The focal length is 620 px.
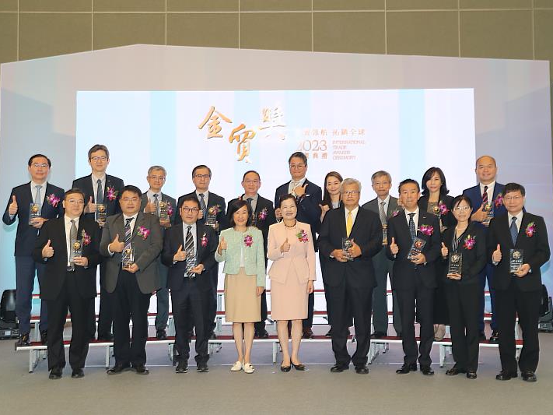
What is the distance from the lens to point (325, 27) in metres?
8.44

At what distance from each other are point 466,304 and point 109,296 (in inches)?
111

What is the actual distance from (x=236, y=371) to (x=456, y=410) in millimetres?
1863

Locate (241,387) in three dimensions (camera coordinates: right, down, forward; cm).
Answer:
(-25, 130, 452)

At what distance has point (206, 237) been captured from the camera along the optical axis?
5.08 m

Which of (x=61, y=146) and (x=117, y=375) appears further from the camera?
(x=61, y=146)

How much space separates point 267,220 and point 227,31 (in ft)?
12.4

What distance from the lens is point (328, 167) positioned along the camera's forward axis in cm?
751

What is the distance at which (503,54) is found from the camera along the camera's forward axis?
8.40m

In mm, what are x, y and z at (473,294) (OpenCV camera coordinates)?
(1505, 666, 4786)

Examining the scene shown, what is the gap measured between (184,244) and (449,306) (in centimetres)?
215

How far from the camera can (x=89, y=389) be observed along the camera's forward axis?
4.47m

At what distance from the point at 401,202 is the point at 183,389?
2.29 meters

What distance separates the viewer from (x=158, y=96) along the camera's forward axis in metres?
7.51

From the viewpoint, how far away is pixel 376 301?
5.57 m

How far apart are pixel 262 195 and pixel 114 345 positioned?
2.94 meters

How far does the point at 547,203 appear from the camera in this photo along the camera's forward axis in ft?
24.9

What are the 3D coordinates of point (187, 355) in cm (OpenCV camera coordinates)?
(-72, 120, 505)

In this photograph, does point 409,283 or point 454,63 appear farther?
point 454,63

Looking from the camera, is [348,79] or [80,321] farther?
[348,79]

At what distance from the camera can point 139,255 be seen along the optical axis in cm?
494
